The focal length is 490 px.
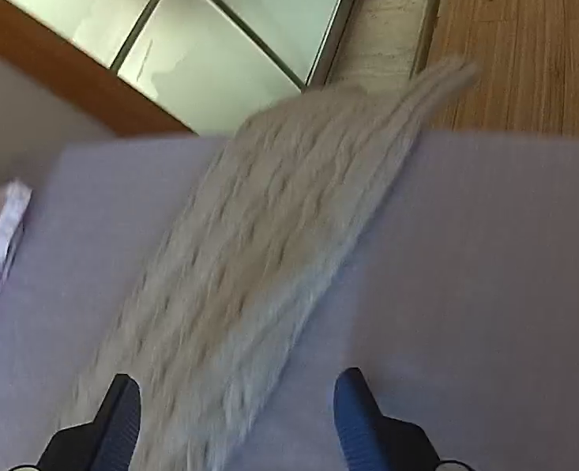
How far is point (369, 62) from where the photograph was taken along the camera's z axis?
49.75 inches

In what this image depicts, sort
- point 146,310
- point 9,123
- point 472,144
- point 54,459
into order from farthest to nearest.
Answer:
point 9,123
point 146,310
point 472,144
point 54,459

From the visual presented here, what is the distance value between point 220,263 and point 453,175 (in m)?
0.088

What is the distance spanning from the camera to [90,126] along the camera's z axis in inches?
21.20

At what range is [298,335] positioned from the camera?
14.8cm

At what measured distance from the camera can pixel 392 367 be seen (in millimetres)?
127

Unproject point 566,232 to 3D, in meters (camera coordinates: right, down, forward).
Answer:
(0.074, -0.002, 0.114)

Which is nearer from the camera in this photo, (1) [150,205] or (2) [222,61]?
(1) [150,205]

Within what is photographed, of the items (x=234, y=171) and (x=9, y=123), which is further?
(x=9, y=123)

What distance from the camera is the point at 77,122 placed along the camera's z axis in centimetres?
52.4

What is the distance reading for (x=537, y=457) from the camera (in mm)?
95

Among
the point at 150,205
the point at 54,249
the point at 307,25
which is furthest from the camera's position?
the point at 307,25

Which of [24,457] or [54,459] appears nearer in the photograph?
[54,459]

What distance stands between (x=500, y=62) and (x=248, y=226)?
1.043 metres

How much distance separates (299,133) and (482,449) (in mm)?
131

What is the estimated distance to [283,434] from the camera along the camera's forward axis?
0.444 ft

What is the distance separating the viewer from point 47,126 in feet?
1.625

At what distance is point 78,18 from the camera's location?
2.787ft

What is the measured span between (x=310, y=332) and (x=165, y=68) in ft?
3.246

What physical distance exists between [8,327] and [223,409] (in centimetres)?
20.0

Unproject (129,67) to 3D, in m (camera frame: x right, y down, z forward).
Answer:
(-0.327, -0.357, 0.945)

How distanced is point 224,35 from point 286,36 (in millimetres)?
220

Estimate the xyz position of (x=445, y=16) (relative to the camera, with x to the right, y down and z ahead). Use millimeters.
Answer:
(427, -583, 1164)
